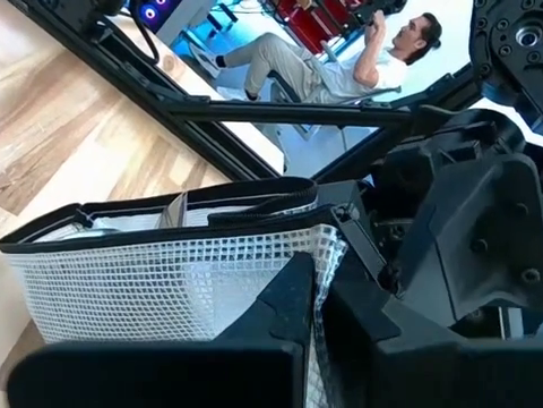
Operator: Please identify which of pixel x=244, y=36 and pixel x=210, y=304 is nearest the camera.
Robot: pixel x=210, y=304
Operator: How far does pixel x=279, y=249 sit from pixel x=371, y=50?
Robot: roughly 214.5 cm
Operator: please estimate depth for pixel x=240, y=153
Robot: roughly 54.2 cm
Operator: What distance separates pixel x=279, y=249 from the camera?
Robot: roughly 11.8 cm
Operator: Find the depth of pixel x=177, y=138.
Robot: roughly 48.1 cm
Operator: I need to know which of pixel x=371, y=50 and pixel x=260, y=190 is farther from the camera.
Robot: pixel x=371, y=50
